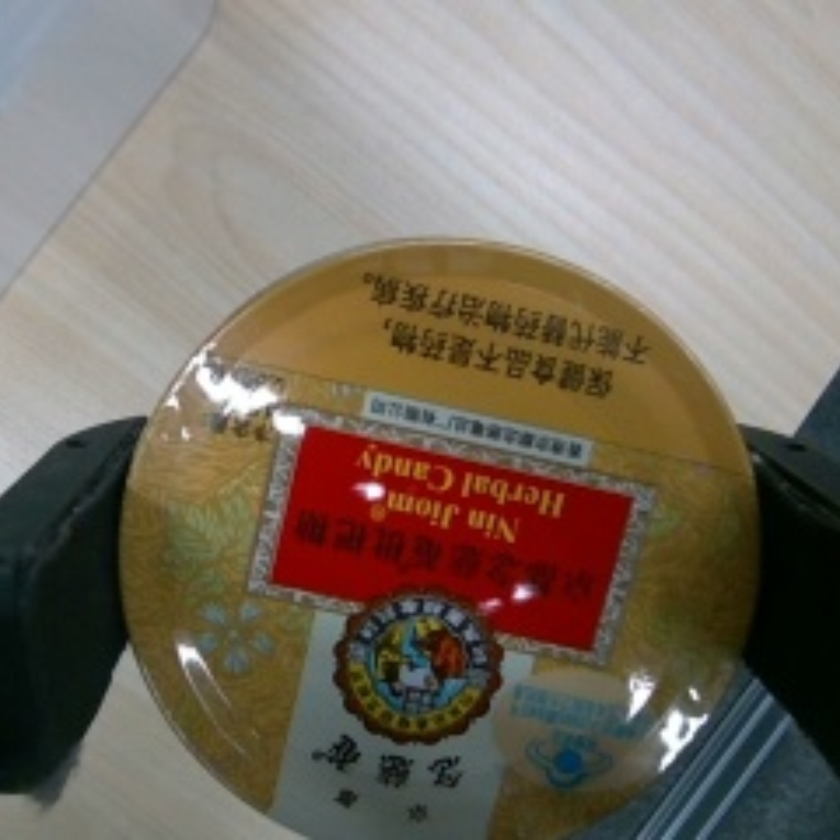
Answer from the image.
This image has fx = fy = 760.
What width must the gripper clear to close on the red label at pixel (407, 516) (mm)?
12 mm wide.
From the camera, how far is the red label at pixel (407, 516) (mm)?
Around 70 mm.
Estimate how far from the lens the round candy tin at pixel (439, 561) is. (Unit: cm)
7.1 cm or so.
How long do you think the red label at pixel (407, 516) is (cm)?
3.1 cm, roughly.
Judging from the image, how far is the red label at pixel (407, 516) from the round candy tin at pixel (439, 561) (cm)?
They're about 0.5 cm apart.
